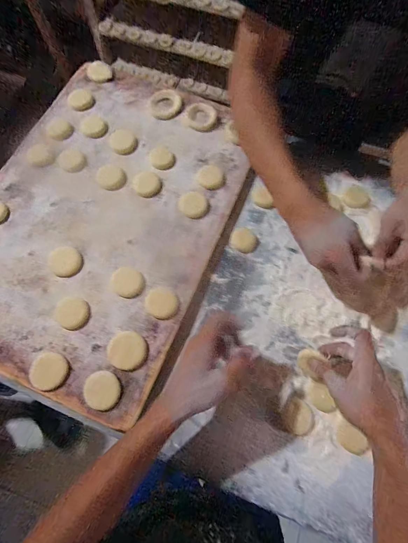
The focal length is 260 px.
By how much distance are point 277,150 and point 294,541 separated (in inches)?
26.39

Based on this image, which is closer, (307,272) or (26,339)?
(26,339)

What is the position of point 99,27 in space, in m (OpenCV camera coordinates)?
(-0.547, -1.283, 1.375)

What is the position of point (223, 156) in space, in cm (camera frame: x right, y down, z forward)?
(3.9, -22.7, 51.5)

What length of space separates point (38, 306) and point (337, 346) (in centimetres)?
45.0

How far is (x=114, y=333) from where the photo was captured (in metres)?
0.405

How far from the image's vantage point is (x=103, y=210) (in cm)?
48.0

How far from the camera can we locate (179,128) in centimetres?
53.0

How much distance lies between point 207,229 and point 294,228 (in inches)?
6.05

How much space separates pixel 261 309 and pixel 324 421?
0.607 ft

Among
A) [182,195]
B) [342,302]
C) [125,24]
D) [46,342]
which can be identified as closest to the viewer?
[46,342]

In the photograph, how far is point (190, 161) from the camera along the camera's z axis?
511 mm

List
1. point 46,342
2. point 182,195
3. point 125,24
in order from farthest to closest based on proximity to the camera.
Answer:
point 125,24 → point 182,195 → point 46,342

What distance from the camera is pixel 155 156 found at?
20.11 inches

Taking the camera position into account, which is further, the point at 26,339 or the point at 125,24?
the point at 125,24

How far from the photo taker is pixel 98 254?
44.6cm

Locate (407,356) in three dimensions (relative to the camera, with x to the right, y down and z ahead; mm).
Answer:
(325, 137, 420)

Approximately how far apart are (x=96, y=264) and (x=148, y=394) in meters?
0.223

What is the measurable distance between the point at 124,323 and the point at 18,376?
166 millimetres

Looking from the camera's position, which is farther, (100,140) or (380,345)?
(100,140)

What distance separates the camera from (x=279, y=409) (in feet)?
1.287

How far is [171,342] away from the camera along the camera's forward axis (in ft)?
1.343

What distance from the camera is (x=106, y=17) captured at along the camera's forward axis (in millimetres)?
1339
